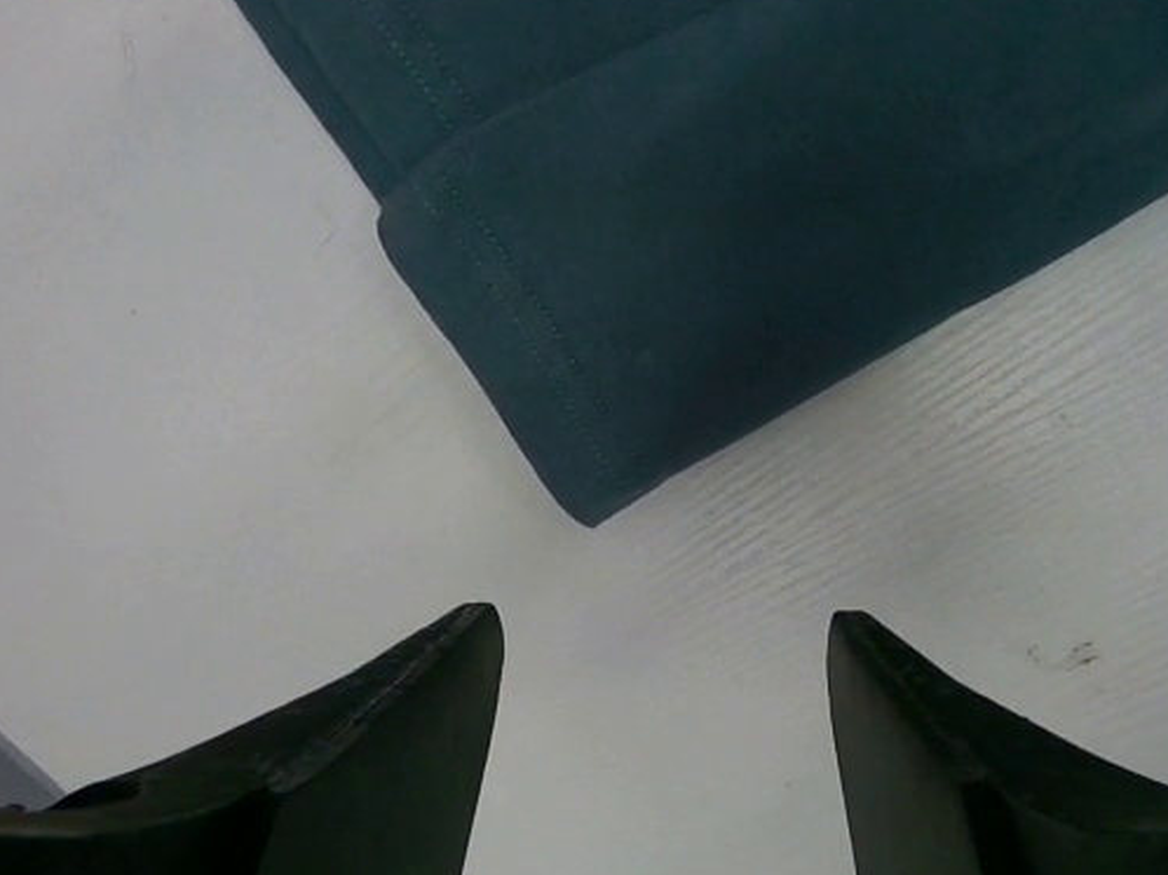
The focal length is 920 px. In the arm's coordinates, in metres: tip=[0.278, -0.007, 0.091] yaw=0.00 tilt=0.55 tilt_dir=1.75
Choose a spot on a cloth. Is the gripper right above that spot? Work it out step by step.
Cloth: pixel (683, 179)
Where the gripper would land: (710, 488)
Gap right in the picture ≈ -0.005 m
Gap up in the picture ≈ 0.069 m
Picture right, in the arm's axes = (cos(yaw), sin(yaw)) = (cos(0.00), sin(0.00)) = (1.000, 0.000)
Picture up, in the arm's axes = (-sin(yaw), cos(yaw)) = (0.000, 1.000)
Move = gap right · picture right + gap up · picture up = -0.005 · (1.000, 0.000) + 0.069 · (0.000, 1.000) = (-0.005, 0.069) m
Goal = tip + move = (0.278, -0.007) + (-0.005, 0.069) = (0.273, 0.062) m
Length of the move = √((-0.005)² + 0.069²) = 0.069 m
Lined up (within 0.02 m)? 0.069 ≥ 0.02, so no
